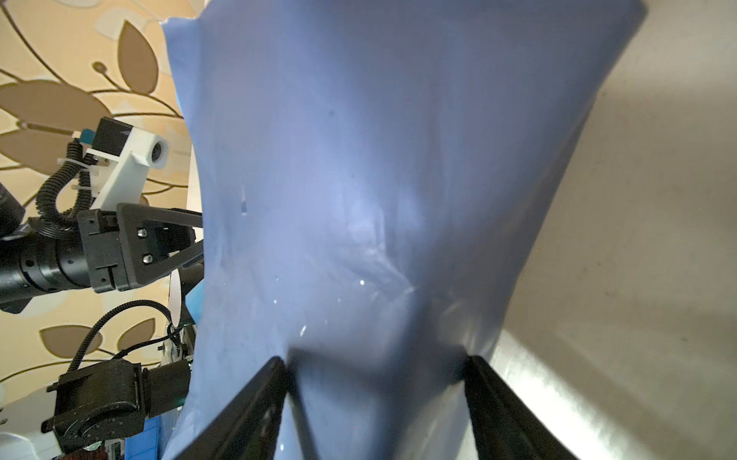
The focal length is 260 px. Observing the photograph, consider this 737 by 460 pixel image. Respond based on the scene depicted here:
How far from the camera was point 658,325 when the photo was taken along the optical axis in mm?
80

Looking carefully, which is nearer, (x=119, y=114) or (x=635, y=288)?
(x=635, y=288)

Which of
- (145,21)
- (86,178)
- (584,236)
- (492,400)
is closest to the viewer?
(492,400)

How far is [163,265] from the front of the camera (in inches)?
9.56

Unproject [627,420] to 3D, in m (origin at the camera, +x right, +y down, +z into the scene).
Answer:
(0.082, 0.061, 0.084)

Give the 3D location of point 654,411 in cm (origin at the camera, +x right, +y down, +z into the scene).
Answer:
(8.7, 5.5, 8.0)

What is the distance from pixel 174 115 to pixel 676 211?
73.5cm

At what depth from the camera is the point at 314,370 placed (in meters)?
0.094

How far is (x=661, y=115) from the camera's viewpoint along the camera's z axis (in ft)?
0.260

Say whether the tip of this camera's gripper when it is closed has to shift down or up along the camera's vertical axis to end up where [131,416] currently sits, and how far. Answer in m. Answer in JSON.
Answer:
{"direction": "down", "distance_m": 0.190}

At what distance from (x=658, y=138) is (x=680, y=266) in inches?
1.48

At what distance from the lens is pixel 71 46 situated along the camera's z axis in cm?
43.1

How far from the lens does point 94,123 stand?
18.65 inches

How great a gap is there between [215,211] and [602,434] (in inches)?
6.56

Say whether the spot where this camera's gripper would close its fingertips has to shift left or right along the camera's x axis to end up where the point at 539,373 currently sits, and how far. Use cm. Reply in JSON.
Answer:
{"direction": "right", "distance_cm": 6.5}

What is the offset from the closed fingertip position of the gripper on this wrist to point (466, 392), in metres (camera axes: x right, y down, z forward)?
(0.031, 0.003, -0.007)

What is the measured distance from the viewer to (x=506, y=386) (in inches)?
2.91

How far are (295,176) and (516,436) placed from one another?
83 millimetres

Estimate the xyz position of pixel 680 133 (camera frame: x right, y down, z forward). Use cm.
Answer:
(9.1, -2.6, 7.7)

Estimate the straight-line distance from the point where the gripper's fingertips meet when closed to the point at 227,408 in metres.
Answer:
0.047

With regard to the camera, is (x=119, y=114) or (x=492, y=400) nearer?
(x=492, y=400)

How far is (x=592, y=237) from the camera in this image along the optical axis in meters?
0.091

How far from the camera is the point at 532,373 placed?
10.3cm

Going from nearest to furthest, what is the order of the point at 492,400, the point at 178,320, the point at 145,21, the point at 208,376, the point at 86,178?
the point at 492,400, the point at 208,376, the point at 86,178, the point at 178,320, the point at 145,21

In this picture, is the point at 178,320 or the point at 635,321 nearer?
the point at 635,321

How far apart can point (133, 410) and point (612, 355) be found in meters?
0.525
